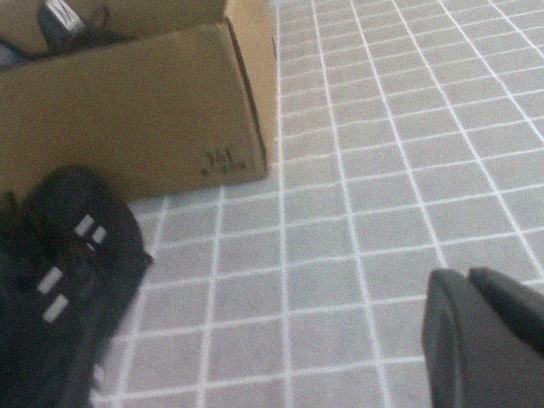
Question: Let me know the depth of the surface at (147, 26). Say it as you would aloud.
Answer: Fifty-three centimetres

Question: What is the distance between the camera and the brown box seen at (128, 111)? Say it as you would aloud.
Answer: Thirty-seven centimetres

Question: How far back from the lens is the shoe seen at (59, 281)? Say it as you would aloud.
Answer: Thirty centimetres

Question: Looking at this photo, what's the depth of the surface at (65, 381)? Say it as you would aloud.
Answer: Twenty-seven centimetres

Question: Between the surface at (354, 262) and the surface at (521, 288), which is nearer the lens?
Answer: The surface at (521, 288)

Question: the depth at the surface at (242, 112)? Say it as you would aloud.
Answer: Thirty-seven centimetres

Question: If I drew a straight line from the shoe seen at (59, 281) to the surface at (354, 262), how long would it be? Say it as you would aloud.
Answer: Eighteen centimetres

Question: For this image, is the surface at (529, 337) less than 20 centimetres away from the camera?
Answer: Yes

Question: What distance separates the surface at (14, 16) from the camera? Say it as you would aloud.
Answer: Fifty-three centimetres

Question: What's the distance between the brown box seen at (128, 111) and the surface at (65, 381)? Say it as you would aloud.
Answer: Nineteen centimetres

